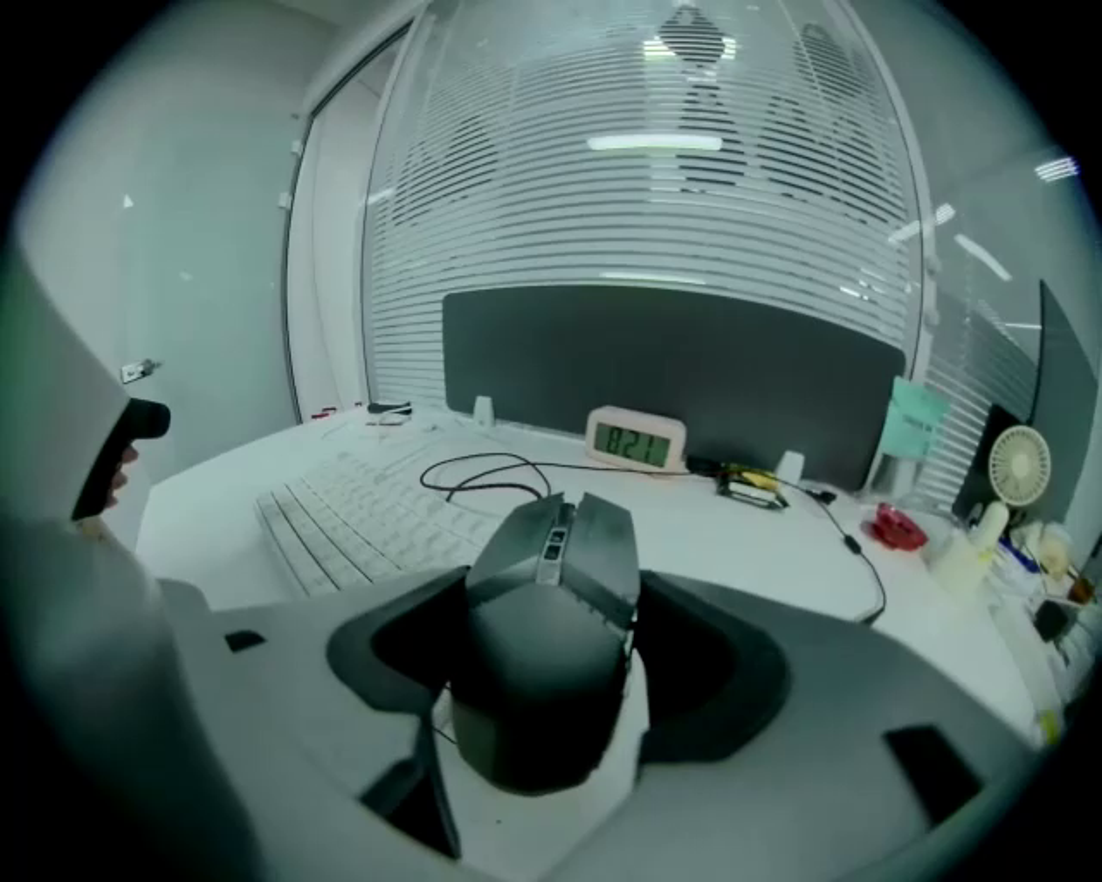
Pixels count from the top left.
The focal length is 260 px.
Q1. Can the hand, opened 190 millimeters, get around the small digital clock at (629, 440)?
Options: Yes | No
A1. Yes

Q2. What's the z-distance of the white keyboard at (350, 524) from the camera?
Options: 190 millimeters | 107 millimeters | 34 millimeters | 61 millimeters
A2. 190 millimeters

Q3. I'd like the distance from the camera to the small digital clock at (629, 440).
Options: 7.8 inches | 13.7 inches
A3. 13.7 inches

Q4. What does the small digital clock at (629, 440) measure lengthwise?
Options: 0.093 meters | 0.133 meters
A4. 0.133 meters

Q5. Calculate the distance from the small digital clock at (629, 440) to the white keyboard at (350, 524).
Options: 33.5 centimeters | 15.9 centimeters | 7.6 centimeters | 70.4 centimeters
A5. 33.5 centimeters

